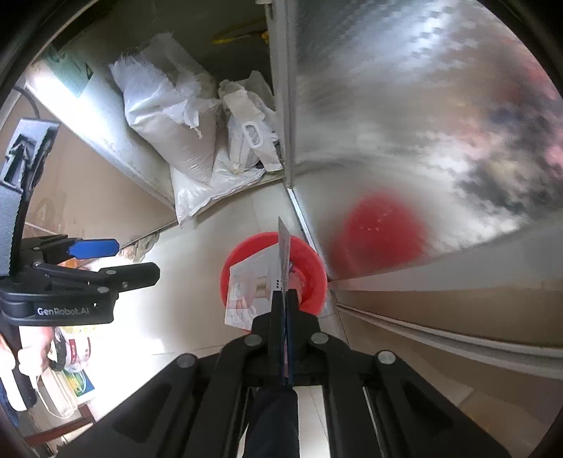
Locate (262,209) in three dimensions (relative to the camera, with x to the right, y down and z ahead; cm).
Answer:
(-7.0, -10.2, 71.7)

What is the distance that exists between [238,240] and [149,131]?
0.441m

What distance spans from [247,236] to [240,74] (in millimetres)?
487

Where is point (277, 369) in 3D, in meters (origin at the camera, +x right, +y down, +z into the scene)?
(-0.002, 0.044, 0.064)

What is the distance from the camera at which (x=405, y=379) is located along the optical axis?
4.9 cm

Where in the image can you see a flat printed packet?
(253,288)

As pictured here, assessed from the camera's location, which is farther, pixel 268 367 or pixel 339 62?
pixel 339 62

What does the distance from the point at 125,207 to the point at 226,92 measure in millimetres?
390

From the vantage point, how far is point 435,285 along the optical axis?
12.2 cm

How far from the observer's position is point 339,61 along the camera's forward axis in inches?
5.03

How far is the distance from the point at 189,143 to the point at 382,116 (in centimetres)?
45.0

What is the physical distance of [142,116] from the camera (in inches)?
11.79

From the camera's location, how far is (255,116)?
0.433 meters

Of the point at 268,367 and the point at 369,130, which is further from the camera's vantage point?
the point at 369,130

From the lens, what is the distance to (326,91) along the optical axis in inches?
7.14

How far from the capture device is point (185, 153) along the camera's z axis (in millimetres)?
460

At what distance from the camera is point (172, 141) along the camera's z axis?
1.317 feet

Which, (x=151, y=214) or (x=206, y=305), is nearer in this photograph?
(x=151, y=214)
